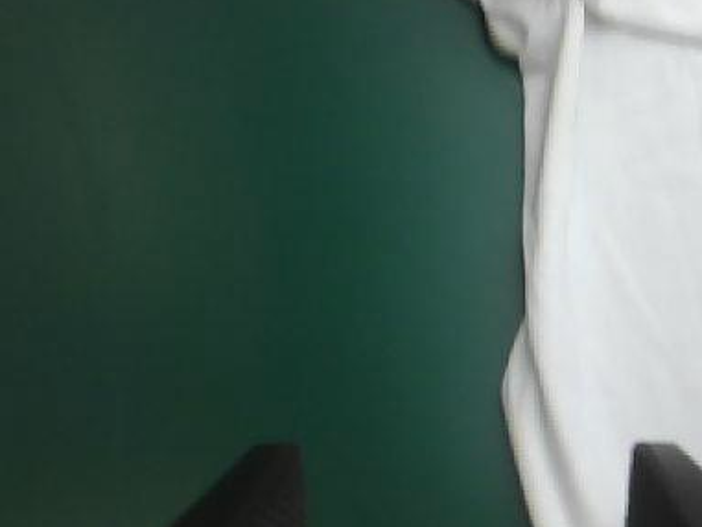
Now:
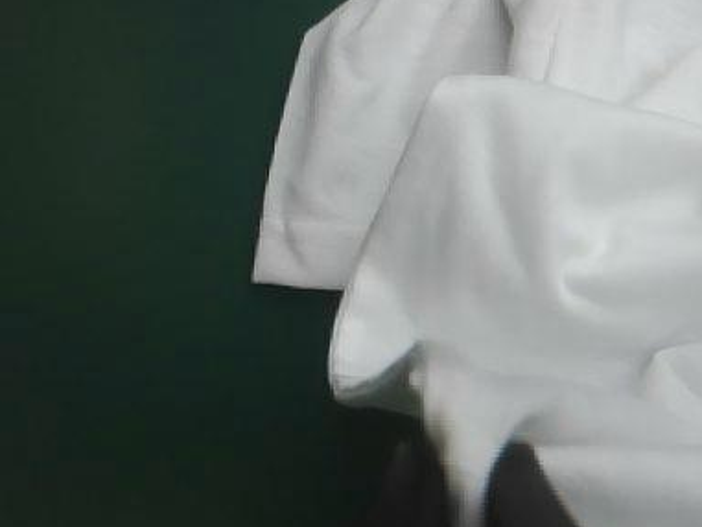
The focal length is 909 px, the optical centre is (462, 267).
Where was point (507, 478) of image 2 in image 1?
on the gripper
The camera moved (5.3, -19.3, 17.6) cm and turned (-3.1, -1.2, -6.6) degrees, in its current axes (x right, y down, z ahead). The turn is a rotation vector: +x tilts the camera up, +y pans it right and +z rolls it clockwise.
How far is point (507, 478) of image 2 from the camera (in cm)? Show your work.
Same point in image 1: it moves with the camera, so can't triangulate
Estimated depth ≈ 10.3 cm
